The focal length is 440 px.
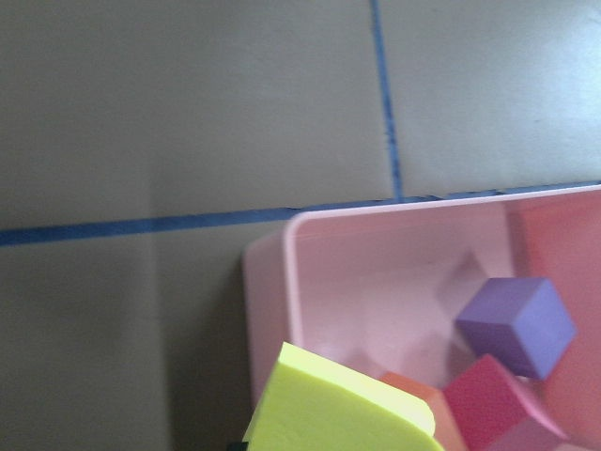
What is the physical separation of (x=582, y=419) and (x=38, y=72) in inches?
20.12

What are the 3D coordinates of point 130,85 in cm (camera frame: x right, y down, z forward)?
(-12.1, -10.1, 30.9)

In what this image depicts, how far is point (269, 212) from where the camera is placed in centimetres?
34.4

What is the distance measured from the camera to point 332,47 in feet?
1.291

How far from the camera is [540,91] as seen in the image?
1.719 feet

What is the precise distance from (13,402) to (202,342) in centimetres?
11.4

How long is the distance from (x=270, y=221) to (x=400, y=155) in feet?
0.495

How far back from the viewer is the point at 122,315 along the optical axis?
28.1cm

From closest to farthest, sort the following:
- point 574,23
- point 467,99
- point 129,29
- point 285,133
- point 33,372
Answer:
point 33,372 → point 129,29 → point 285,133 → point 467,99 → point 574,23

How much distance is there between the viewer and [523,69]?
51.4 cm

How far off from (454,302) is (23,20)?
1.304 feet

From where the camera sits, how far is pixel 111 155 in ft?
0.978

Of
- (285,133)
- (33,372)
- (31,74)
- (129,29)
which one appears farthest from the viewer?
(285,133)

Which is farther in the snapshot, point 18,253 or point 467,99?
point 467,99

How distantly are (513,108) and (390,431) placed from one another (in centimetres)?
47.1

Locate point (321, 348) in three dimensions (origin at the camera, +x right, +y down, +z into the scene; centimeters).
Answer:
(1.6, 9.3, 34.0)

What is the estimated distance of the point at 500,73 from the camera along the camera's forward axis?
1.622 ft

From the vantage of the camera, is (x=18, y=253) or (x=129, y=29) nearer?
(x=18, y=253)

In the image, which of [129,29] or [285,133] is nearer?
[129,29]

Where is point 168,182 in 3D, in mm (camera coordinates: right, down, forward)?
(-95, -33, 314)

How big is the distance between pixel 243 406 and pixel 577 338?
302 mm

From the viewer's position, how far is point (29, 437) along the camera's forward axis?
25.4 centimetres

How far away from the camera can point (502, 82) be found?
1.624 ft
